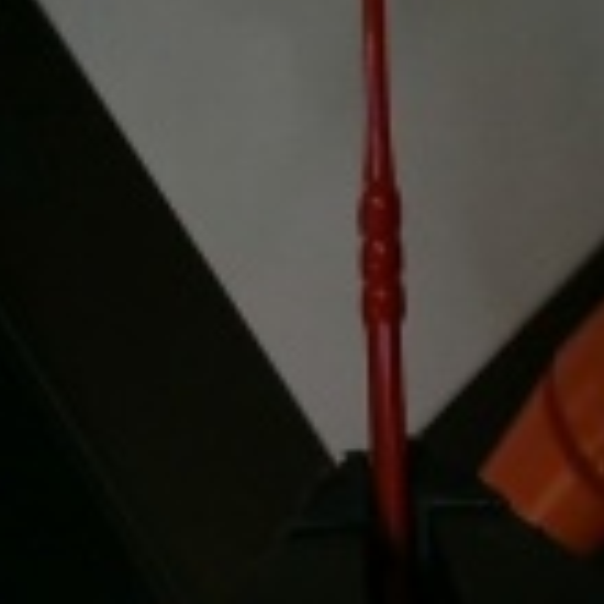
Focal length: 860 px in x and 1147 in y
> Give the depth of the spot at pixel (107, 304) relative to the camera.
That's 34.2 cm.
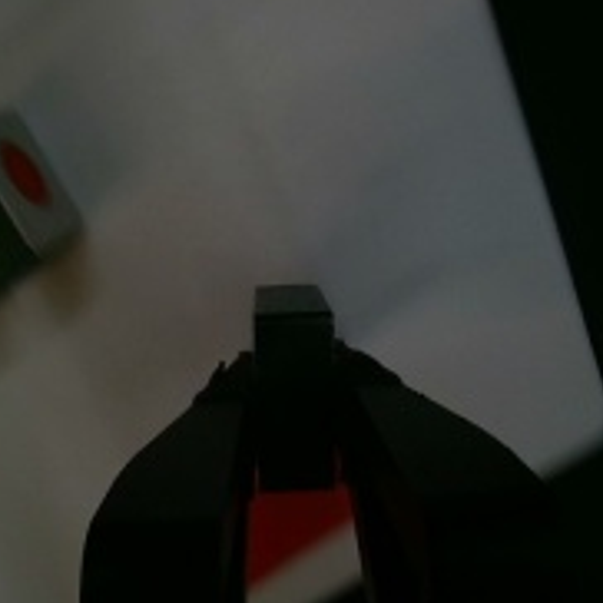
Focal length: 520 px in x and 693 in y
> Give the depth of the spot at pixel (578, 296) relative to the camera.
That's 21.8 cm.
